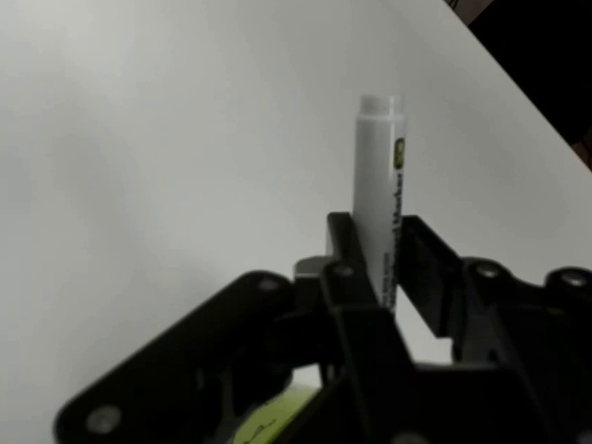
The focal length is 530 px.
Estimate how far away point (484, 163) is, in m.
0.372
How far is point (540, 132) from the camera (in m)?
0.393
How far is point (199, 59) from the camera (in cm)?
33.6
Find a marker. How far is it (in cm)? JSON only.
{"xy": [377, 158], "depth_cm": 16.2}
